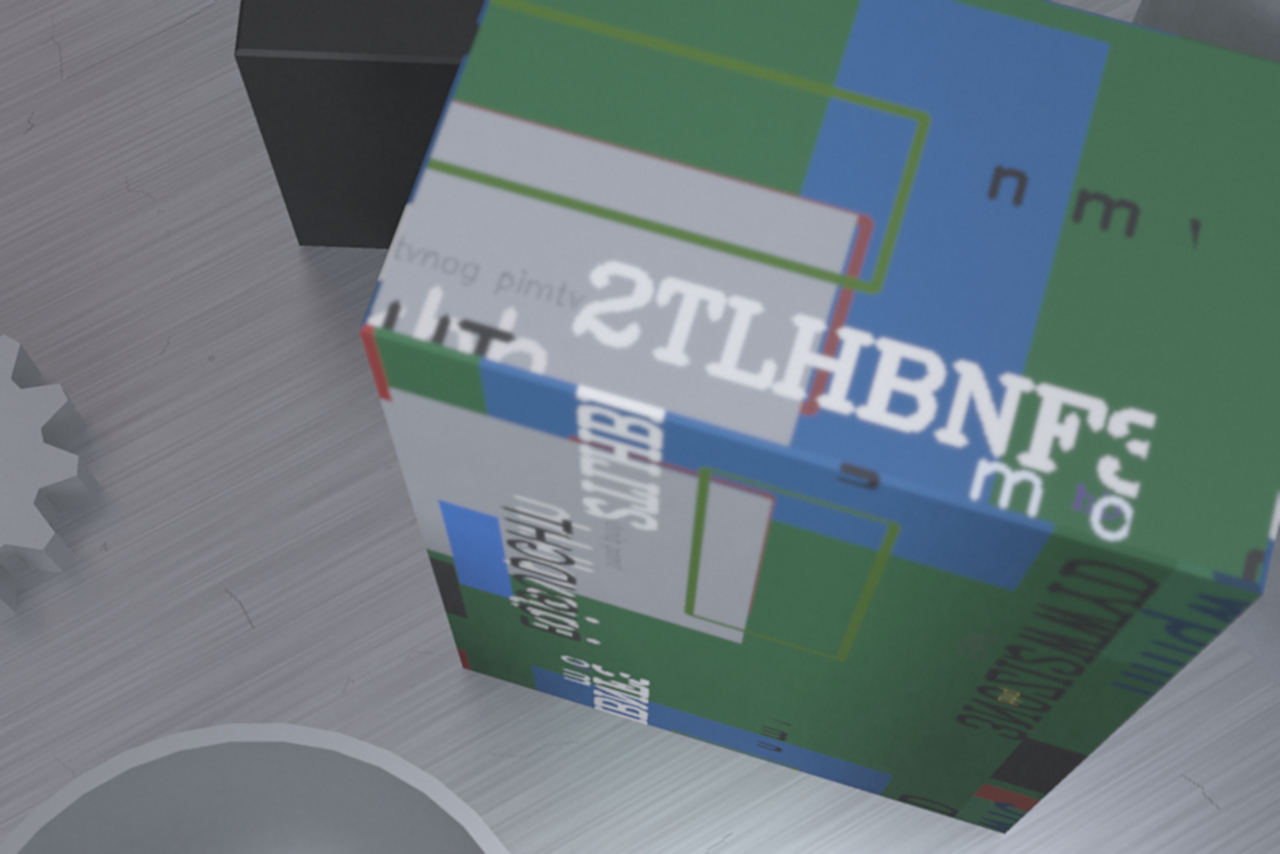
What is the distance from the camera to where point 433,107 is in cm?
35.9

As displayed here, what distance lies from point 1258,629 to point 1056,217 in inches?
6.50

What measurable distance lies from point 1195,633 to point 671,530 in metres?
0.066

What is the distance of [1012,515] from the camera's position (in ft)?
0.746

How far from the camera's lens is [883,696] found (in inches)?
12.34

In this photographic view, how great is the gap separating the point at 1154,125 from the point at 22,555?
23.0 centimetres

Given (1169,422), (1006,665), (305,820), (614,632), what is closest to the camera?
(1169,422)

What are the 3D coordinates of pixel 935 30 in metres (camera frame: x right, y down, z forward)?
(0.034, -0.046, 0.247)

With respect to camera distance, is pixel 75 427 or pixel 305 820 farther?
pixel 75 427

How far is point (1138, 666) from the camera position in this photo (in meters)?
0.262

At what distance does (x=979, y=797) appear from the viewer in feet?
1.169

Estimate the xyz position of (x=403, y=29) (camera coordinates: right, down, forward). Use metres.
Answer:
(-0.039, -0.065, 0.346)

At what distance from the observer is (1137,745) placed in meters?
0.384

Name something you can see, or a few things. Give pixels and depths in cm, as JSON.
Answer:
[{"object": "box", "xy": [843, 374], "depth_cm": 23.2}]

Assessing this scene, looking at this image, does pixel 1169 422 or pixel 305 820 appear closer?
pixel 1169 422

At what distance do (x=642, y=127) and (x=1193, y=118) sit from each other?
63mm

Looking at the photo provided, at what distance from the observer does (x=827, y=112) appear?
24.3 cm

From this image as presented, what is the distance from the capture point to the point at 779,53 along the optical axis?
0.246 meters
